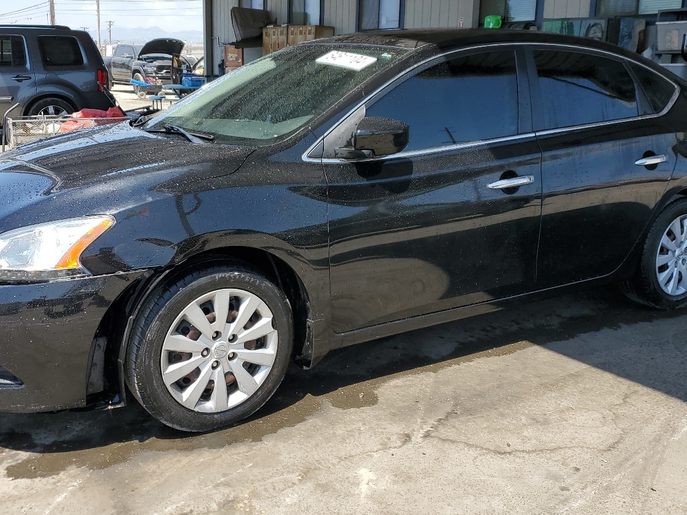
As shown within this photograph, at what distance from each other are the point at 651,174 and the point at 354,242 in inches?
77.5

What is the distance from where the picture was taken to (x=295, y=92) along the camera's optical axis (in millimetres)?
3495

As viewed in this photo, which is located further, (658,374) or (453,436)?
(658,374)

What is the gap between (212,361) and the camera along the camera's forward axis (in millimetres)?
2911

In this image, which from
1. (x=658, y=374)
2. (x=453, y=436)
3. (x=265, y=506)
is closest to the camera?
(x=265, y=506)

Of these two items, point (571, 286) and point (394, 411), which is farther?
point (571, 286)

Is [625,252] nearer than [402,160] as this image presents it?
No

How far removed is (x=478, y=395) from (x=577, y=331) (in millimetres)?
1142

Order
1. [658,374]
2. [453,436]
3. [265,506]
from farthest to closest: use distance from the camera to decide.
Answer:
[658,374] > [453,436] > [265,506]

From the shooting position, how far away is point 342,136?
3.16 meters

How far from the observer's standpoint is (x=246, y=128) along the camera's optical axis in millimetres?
3378

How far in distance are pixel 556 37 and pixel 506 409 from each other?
202 cm

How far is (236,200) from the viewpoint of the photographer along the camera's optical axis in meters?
2.87

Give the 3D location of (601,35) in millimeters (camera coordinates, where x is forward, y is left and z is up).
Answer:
(9151, -3224, 2779)

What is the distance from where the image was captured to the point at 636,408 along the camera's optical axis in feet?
11.1

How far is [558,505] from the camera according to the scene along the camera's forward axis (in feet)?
8.66

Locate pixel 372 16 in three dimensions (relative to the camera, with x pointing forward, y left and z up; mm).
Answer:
(13377, -527, 4441)

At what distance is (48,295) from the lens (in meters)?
2.58

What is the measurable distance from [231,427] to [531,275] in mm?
1686

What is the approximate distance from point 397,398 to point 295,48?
6.62ft

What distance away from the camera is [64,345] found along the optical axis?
2646 mm

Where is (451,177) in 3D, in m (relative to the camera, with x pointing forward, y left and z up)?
(3.37, -0.49, 0.37)

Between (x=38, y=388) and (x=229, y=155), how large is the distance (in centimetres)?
117
